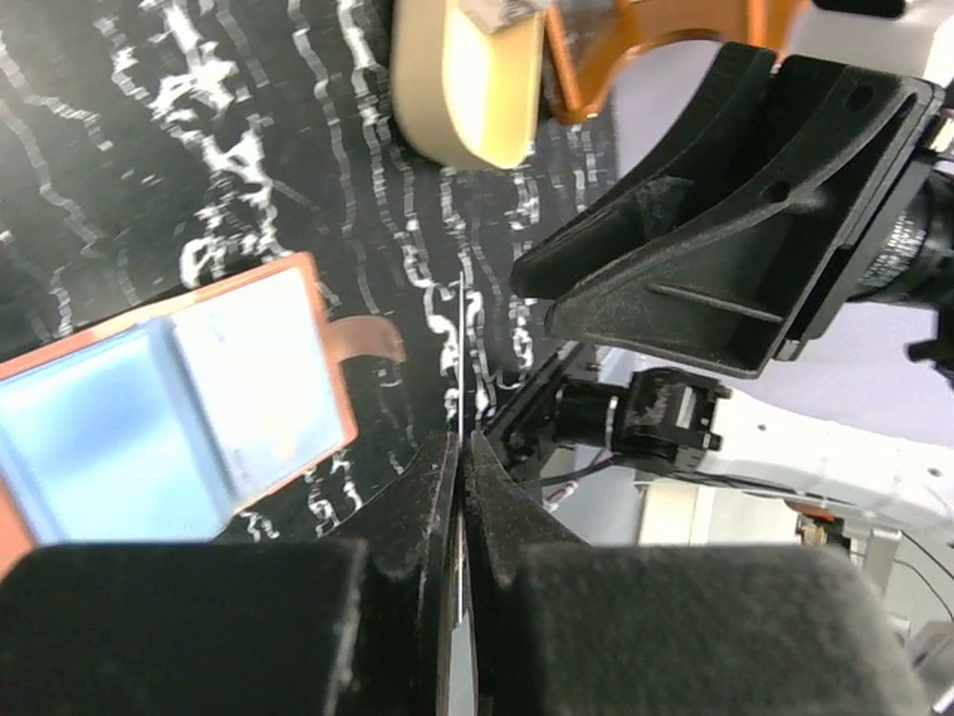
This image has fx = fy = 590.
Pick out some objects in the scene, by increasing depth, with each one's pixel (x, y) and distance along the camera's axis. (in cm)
orange plastic object: [343, 339]; 30.4 cm
orange plastic object: [634, 29]; 52.9 cm

